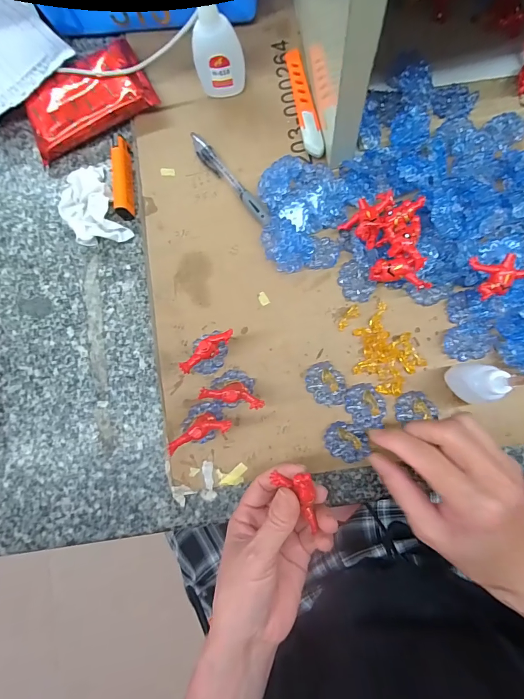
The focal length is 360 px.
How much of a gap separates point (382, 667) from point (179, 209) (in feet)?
1.372

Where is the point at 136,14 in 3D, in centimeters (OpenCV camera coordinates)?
(-12.8, -34.1, 36.9)

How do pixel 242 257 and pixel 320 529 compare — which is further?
pixel 242 257

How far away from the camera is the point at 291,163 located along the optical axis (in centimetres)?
33.7

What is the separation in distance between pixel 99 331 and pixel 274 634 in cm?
29.0

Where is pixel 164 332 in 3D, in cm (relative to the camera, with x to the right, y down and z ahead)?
(-9.0, -1.5, 33.4)

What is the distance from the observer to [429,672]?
0.823 feet

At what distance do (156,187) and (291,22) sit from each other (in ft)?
0.720

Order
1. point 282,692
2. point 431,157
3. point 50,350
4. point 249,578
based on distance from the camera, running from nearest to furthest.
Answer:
point 249,578 < point 282,692 < point 431,157 < point 50,350

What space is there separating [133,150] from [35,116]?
0.105 meters

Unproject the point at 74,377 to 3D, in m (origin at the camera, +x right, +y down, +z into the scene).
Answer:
(-0.180, 0.027, 0.348)

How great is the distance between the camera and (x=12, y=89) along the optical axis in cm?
38.1

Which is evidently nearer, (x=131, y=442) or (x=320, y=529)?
(x=320, y=529)

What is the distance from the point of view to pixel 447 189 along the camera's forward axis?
304 millimetres

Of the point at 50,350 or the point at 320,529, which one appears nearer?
the point at 320,529

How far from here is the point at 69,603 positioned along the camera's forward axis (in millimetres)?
1327

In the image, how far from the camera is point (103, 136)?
384mm

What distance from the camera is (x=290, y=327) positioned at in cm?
32.6

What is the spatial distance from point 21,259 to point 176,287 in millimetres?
173

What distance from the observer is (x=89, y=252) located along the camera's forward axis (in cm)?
36.6

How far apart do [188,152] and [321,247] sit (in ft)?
0.547

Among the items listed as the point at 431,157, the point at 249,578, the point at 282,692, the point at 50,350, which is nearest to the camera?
the point at 249,578

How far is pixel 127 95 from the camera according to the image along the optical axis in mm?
350
